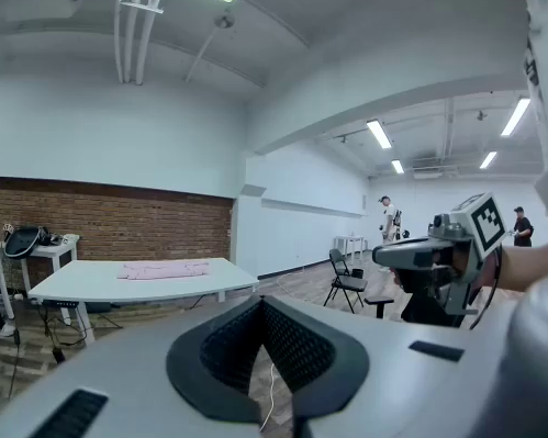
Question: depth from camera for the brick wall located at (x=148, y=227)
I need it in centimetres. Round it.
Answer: 172 centimetres

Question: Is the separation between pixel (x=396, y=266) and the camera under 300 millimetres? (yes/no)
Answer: Yes

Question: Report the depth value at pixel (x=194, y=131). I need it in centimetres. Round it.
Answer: 193 centimetres

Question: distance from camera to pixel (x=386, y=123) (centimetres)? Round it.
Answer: 270 centimetres

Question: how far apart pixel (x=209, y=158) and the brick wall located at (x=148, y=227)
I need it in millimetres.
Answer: 1213 millimetres

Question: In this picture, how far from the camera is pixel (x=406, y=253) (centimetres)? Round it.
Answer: 18 centimetres

